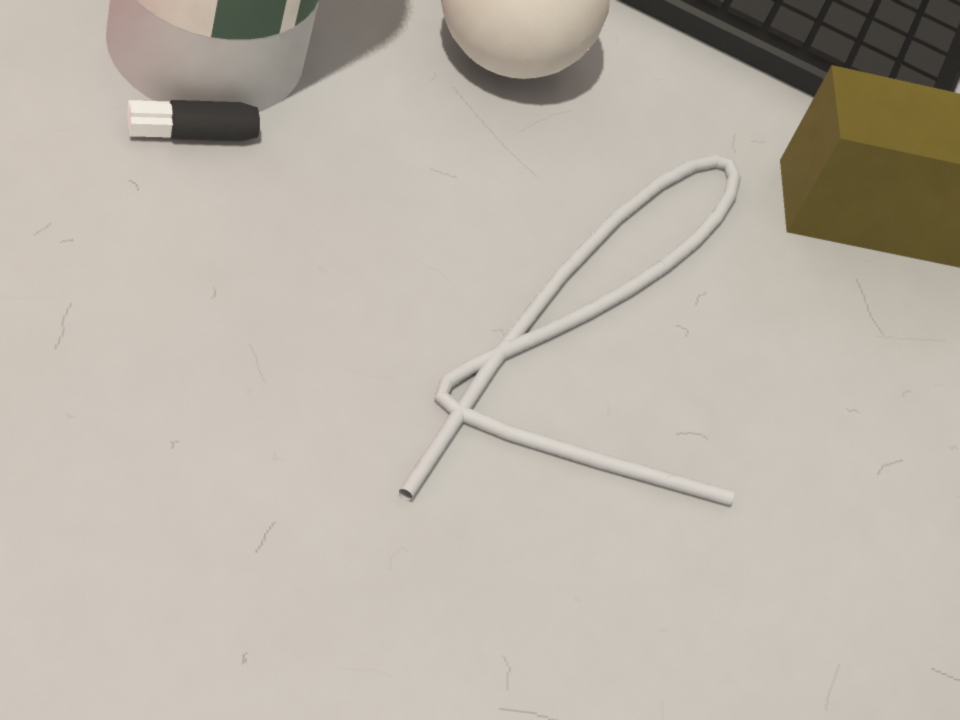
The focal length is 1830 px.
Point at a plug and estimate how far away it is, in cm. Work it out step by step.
Pixel: (193, 120)
Edges: (128, 118), (259, 122)
Apparent size = √((259 - 128)² + (122 - 118)²) = 131 px
Physical size ≈ 4.7 cm
Depth = focal length × physical size / apparent size = 1830 × 4.7 / 131 = 65.7 cm
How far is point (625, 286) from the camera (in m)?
0.675
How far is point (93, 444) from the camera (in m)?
0.582
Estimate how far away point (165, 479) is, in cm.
58.1
